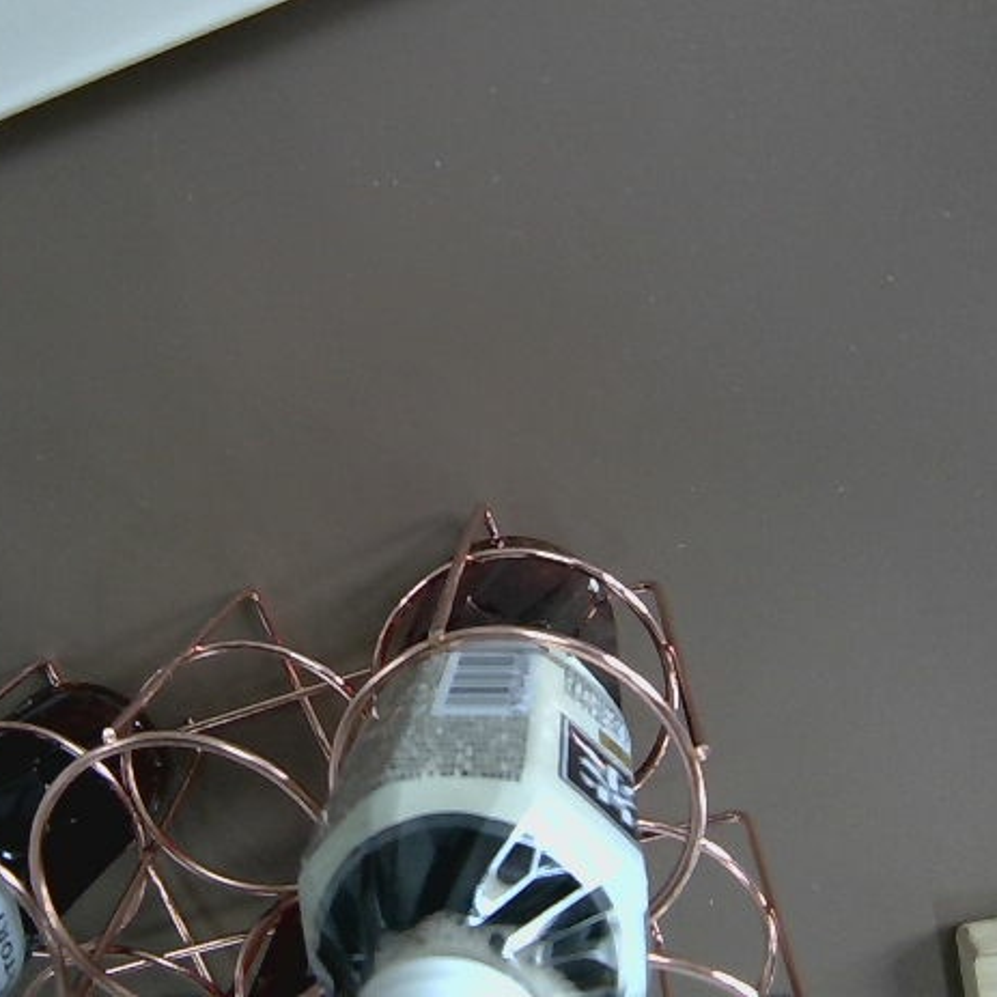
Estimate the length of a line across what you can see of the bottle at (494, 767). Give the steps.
Physical size ≈ 5.8 cm
Edges: (343, 767), (632, 767)
Size in pixels = 632 − 343 = 289 px
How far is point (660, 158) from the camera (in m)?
0.299
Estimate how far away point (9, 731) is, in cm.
32.6
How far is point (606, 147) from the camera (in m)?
0.300
